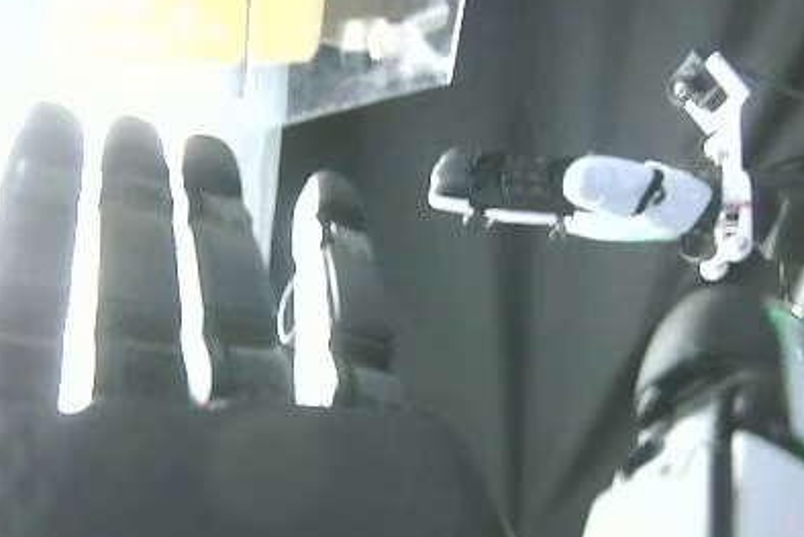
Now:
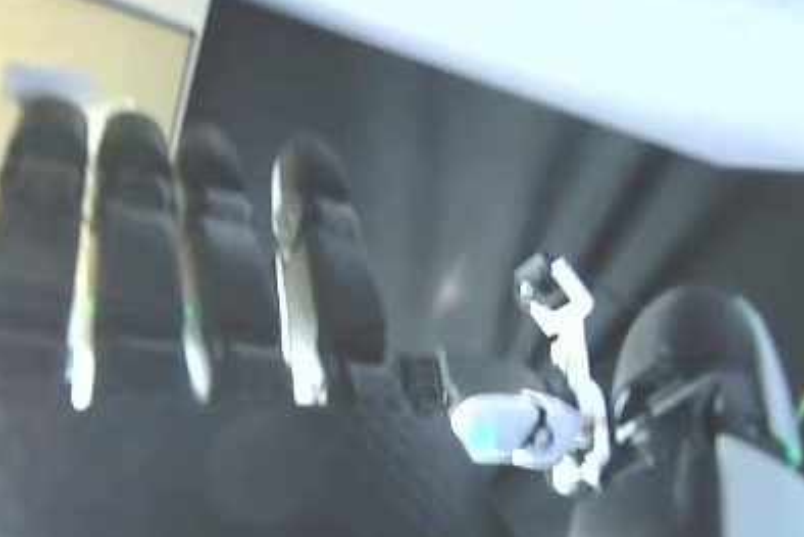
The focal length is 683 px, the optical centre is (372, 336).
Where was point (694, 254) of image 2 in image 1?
out of view
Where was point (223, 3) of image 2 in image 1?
out of view
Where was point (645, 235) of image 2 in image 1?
out of view
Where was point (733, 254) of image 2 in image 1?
out of view
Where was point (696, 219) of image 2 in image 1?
out of view
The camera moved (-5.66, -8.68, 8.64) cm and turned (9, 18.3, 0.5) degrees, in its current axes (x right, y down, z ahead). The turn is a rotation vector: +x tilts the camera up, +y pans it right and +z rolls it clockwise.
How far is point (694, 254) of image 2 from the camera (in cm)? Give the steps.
In image 1: out of view, so can't triangulate
Depth ≈ 84.2 cm
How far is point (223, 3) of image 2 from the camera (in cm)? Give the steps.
In image 1: out of view, so can't triangulate
Depth ≈ 83.8 cm
